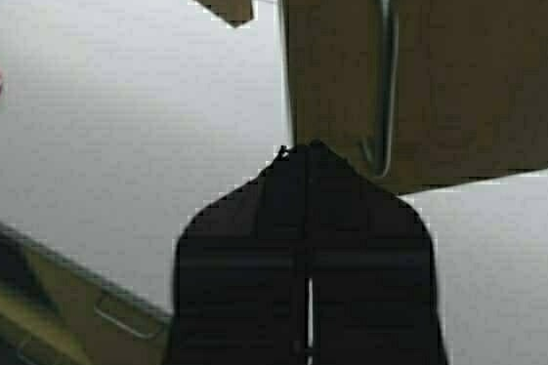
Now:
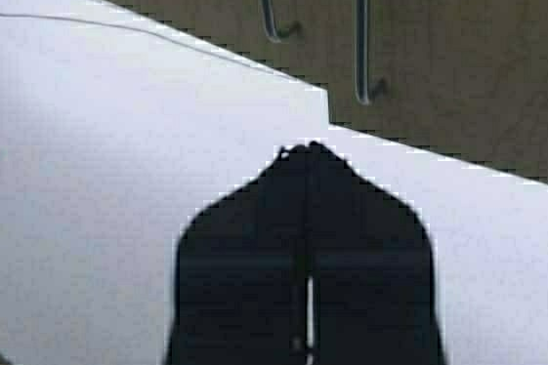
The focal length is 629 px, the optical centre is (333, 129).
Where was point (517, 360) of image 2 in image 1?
[501, 207]
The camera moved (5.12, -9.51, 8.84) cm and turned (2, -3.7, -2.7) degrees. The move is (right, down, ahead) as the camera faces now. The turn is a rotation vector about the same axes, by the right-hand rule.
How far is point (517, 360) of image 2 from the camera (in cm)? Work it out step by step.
Same point in image 1: (501, 207)
Lens distortion: small
With the camera's turn undone = (501, 207) rotated by (-2, 3.7, 2.7) degrees = (542, 240)
Shift in y = 240 - 360 = -120 px
Pixels from centre = 240 - 129 = 111 px
Depth = (focal length × move down - pixels from centre × move ahead) / shift = (629 × (-9.51) - 111 × 8.84) / (-120) = (-5981.79 - 981.24) / (-120) = -6963.03 / (-120) = 58.0 cm
